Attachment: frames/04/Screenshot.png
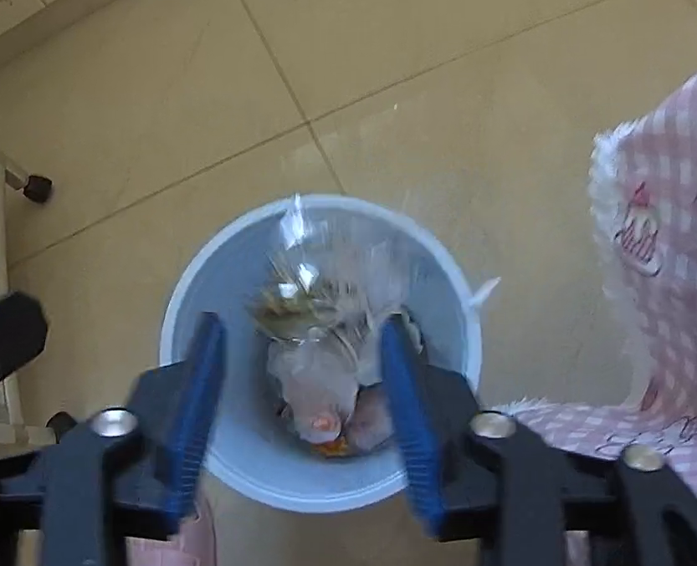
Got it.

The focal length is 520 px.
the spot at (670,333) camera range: 10.6 inches.
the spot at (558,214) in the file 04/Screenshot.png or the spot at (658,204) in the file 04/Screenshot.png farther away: The spot at (558,214) in the file 04/Screenshot.png.
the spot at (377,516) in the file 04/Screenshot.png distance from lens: 23.0 inches.
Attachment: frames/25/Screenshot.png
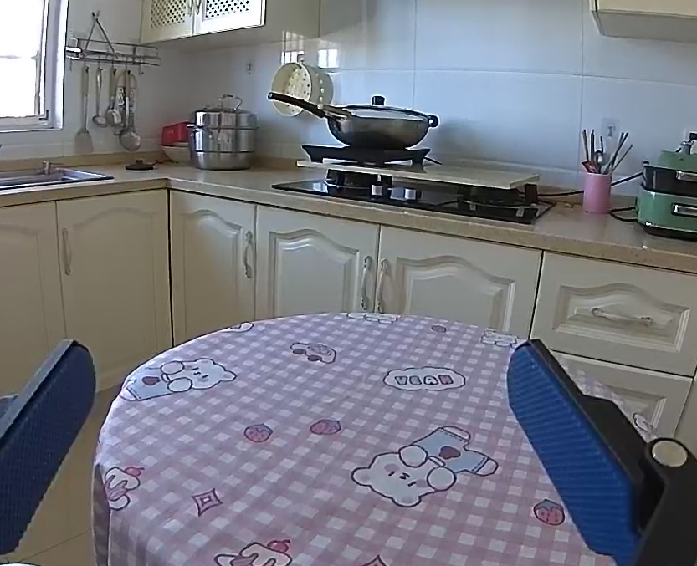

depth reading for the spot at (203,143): 75.2 inches.
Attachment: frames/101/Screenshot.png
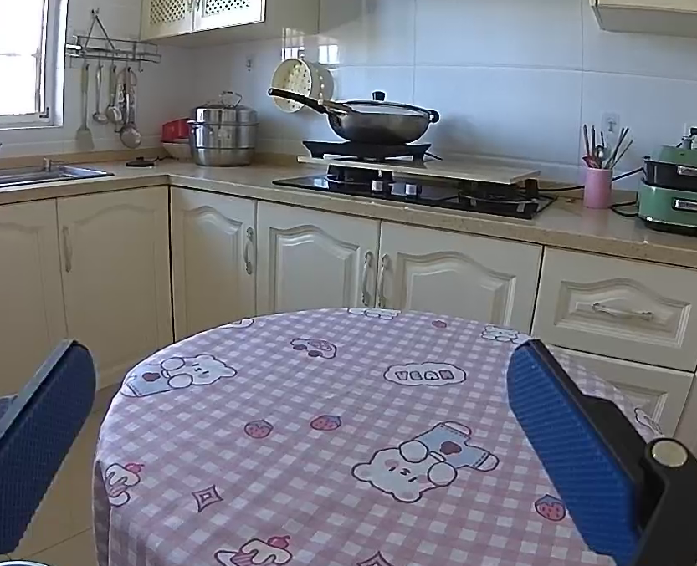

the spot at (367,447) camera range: 18.3 inches.
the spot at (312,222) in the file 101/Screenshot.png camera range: 53.9 inches.
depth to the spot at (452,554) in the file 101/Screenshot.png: 13.1 inches.
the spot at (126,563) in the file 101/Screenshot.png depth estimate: 13.2 inches.
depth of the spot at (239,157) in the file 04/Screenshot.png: 28.6 inches.
